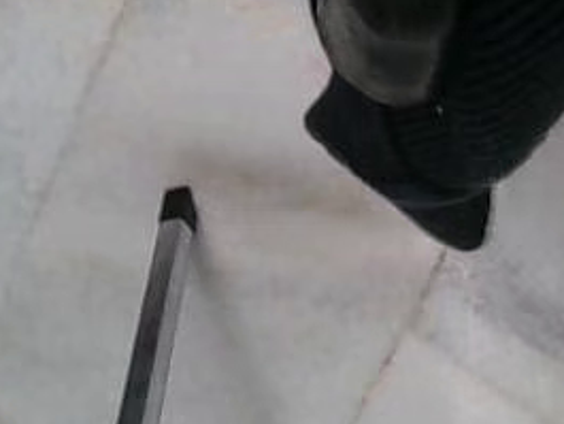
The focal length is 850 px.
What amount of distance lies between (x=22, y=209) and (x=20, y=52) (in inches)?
5.11

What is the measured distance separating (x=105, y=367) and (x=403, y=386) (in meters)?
0.255

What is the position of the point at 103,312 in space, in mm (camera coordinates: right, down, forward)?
(-145, 81, 757)

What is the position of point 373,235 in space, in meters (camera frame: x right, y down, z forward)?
(0.072, 0.017, 0.672)

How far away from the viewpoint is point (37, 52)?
2.350 ft

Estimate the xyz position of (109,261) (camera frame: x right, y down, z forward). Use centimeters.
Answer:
(-13.8, 3.8, 74.3)

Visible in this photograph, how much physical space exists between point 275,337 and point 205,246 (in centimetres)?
9.3

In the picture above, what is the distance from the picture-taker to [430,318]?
675mm

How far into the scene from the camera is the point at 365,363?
27.51 inches

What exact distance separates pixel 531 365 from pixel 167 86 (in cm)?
35.9

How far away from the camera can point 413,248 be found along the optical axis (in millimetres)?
665

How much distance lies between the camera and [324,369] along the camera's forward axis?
27.95 inches

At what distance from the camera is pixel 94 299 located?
756mm

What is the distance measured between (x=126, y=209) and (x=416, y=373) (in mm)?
268

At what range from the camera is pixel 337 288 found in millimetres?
690

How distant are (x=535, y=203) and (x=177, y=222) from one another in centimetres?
27.6

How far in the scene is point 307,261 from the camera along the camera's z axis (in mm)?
691

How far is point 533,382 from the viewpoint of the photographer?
66.4cm
